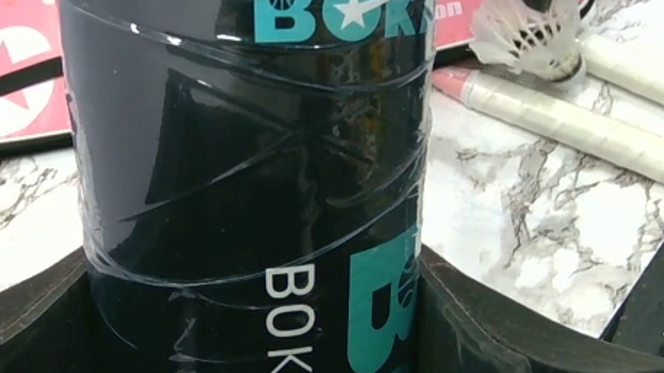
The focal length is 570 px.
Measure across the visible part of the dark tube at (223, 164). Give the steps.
Physical span ≈ 5.7 cm
Edges: (79, 164), (423, 164)
Span in pixels = 423 − 79 = 344 px
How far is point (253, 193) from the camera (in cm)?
8.2
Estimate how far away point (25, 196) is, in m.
0.419
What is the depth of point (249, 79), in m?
0.077
